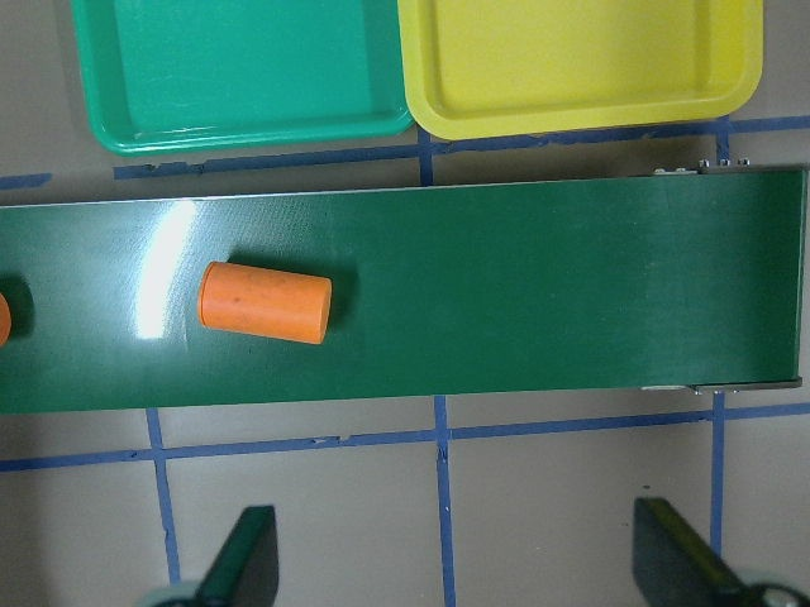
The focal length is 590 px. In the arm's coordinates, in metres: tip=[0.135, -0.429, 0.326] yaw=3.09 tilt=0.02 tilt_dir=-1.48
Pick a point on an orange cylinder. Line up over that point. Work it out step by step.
Orange cylinder: pixel (248, 300)
Where the gripper would land: (426, 350)
Offset right in the image ≈ -0.117 m
Offset up in the image ≈ 0.041 m
Image right, in the arm's axes = (cos(yaw), sin(yaw)) = (cos(3.09), sin(3.09)) = (-0.999, 0.052)
Image up, in the arm's axes = (-sin(yaw), cos(yaw)) = (-0.052, -0.999)
Move = offset right × image right + offset up × image up = -0.117 × (-0.999, 0.052) + 0.041 × (-0.052, -0.999) = (0.115, -0.047) m
New position = tip + move = (0.135, -0.429) + (0.115, -0.047) = (0.250, -0.476) m
Distance to move = √(0.115² + (-0.047)²) = 0.124 m
Lined up to begin with (within 0.02 m)? 0.124 ≥ 0.02, so no
